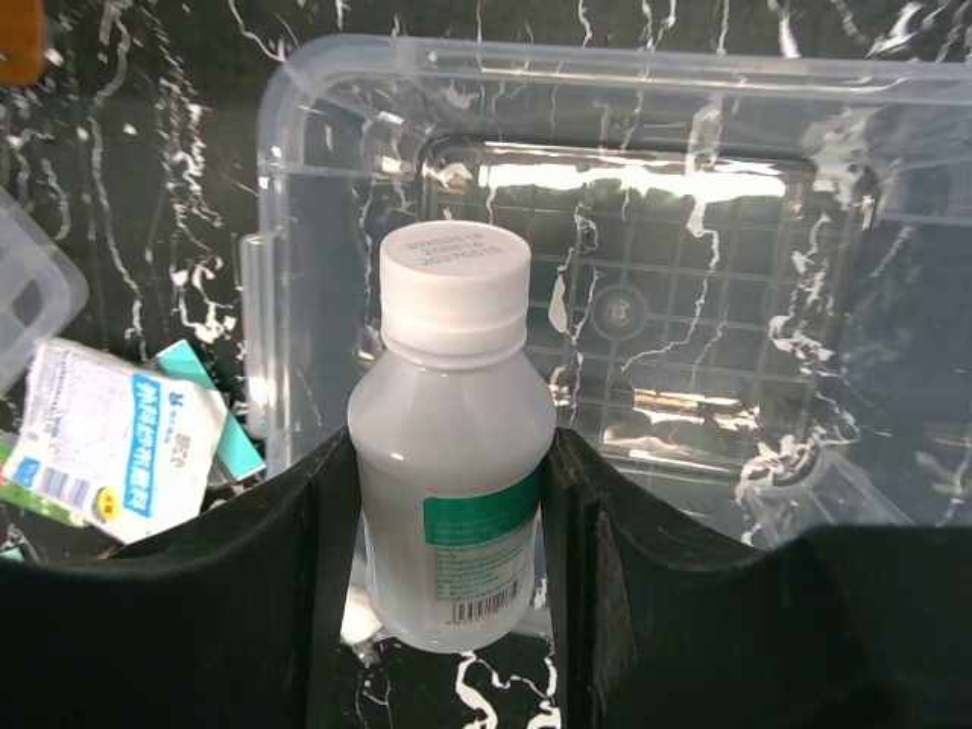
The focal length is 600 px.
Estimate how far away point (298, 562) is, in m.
0.09
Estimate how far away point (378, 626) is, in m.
0.31
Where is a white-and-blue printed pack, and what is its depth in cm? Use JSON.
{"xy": [116, 444], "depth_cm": 30.4}
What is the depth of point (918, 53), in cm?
23.0
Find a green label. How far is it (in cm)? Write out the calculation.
Pixel: (477, 520)
Edges: (423, 530), (537, 497)
Size in the image = sqrt((537 - 423)**2 + (530 - 497)**2) = 119 px
Physical size ~ 2.6 cm
Depth = focal length * physical size / size in the image = 600 * 2.6 / 119 = 13.1 cm
